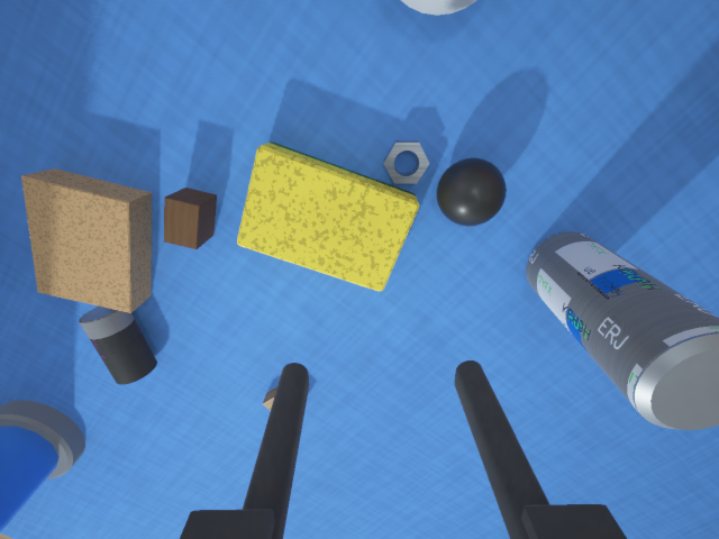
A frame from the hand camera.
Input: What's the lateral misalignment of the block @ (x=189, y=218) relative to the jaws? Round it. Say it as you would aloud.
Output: left by twelve centimetres
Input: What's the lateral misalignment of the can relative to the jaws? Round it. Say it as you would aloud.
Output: right by twelve centimetres
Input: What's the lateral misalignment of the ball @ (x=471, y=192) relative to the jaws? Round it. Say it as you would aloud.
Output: right by six centimetres
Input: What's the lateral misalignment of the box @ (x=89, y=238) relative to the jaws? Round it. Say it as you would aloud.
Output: left by nineteen centimetres
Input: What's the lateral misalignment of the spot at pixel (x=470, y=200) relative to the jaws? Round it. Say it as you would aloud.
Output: right by six centimetres
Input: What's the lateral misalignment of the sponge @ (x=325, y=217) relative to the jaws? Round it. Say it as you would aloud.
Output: left by three centimetres
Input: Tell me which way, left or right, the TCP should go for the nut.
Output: right
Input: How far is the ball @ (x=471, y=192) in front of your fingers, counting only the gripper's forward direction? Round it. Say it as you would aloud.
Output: eight centimetres
